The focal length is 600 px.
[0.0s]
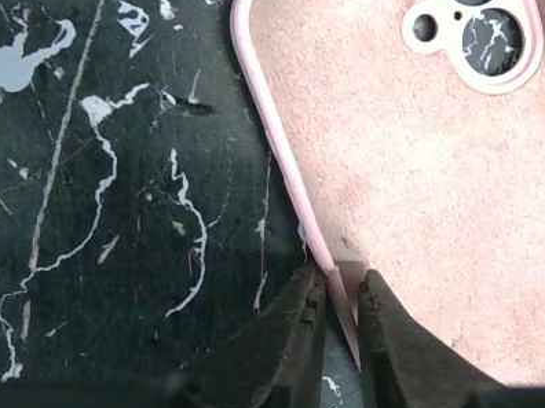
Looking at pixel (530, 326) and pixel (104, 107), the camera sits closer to pixel (104, 107).
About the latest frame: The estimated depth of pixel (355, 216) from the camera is 14.7 centimetres.
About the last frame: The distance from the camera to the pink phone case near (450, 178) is 14.9 centimetres.
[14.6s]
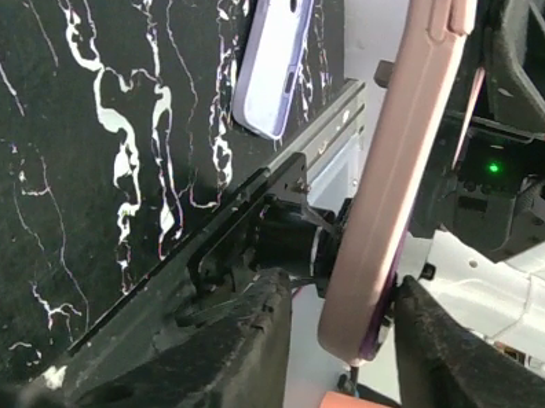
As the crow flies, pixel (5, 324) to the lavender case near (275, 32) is 30.2 centimetres.
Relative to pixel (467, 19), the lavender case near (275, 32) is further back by 37.1 centimetres.
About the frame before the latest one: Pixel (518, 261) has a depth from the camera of 15.9 centimetres.
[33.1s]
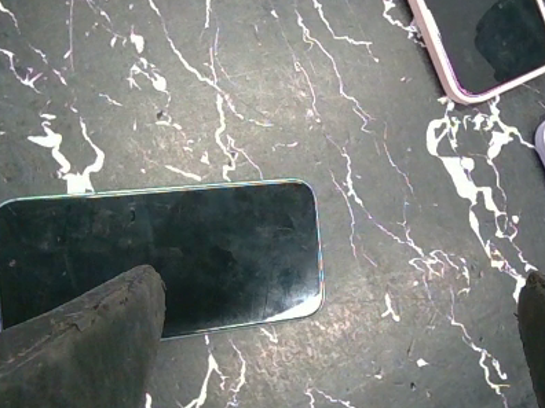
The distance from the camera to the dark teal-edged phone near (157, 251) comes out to 28.5 centimetres.
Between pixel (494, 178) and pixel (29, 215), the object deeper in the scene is pixel (494, 178).
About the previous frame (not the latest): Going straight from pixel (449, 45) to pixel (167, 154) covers 28.7 centimetres.
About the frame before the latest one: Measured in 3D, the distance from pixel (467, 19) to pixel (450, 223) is 23.9 centimetres.
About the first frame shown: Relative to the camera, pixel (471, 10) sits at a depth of 14.0 centimetres.
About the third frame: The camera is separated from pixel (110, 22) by 29.5 centimetres.
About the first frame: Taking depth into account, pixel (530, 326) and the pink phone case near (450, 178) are 5.4 centimetres apart.
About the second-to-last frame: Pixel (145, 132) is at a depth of 35.9 centimetres.
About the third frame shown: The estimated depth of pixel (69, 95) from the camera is 28.9 centimetres.
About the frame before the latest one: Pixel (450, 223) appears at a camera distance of 33.7 centimetres.
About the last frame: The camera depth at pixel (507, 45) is 32.0 centimetres.
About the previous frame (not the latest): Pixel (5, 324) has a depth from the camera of 28.9 centimetres.
